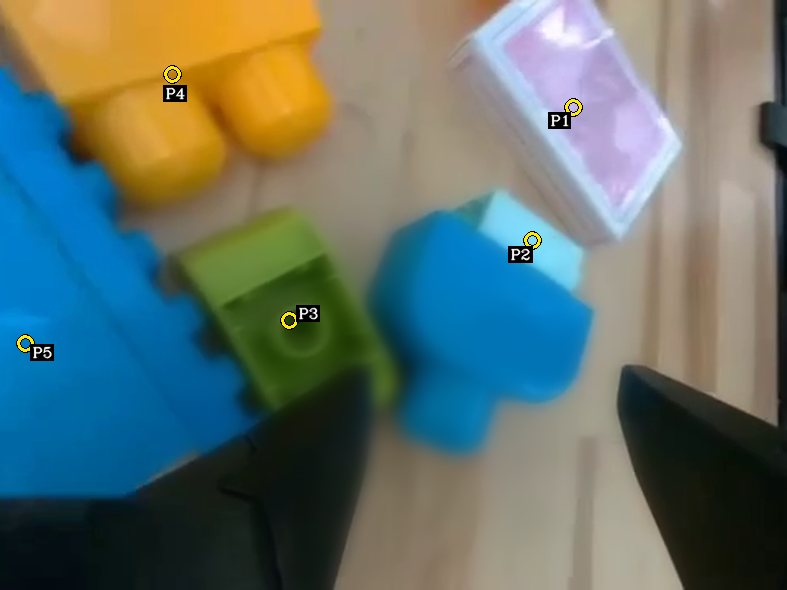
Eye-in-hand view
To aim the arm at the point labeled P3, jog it 0.05 m left and 0.01 m up.
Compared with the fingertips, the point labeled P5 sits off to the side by 0.09 m left.
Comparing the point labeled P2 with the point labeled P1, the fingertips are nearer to the point labeled P2.
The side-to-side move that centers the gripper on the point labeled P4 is 0.07 m left.
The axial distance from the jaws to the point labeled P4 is 0.03 m.
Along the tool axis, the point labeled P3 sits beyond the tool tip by 0.03 m.
